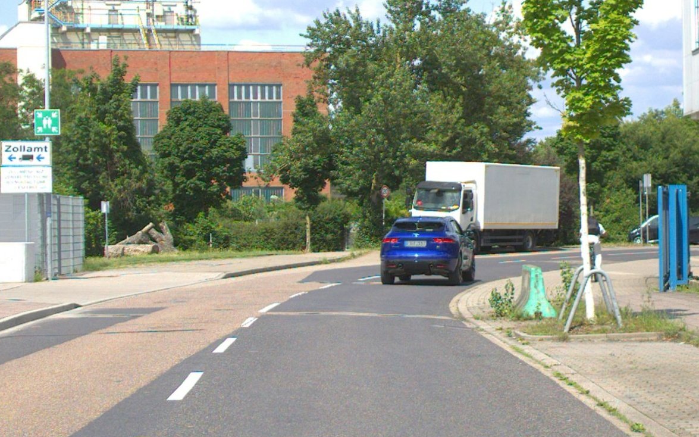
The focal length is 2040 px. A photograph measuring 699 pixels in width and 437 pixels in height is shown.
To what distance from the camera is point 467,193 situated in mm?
77828

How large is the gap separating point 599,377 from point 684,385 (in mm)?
1545

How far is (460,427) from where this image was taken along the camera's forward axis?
1449 centimetres

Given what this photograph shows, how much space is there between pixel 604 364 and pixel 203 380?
5.01 meters

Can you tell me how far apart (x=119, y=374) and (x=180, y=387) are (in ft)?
6.36

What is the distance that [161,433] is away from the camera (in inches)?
544

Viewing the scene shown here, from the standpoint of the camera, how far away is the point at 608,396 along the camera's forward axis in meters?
17.5

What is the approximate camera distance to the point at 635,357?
72.4ft

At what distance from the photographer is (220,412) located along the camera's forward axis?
15.4 meters

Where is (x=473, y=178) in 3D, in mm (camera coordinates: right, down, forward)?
(4741, -1530, 78017)

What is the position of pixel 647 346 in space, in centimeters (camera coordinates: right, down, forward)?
(360, 154, 2458)

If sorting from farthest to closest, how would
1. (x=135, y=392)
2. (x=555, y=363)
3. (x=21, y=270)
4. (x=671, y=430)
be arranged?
1. (x=21, y=270)
2. (x=555, y=363)
3. (x=135, y=392)
4. (x=671, y=430)

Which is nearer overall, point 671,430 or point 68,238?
point 671,430

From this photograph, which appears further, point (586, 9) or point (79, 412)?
point (586, 9)

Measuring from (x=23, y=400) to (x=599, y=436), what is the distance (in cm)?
509

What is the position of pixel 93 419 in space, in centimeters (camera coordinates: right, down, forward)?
(-188, 146, 1494)

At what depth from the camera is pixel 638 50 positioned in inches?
1014

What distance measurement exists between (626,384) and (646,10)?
840 cm

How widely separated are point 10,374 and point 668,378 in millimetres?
6303

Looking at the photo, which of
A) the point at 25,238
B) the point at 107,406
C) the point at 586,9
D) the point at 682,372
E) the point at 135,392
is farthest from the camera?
the point at 25,238

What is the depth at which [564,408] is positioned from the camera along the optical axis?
16.2 meters

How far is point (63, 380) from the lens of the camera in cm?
1876

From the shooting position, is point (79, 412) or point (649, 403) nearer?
point (79, 412)
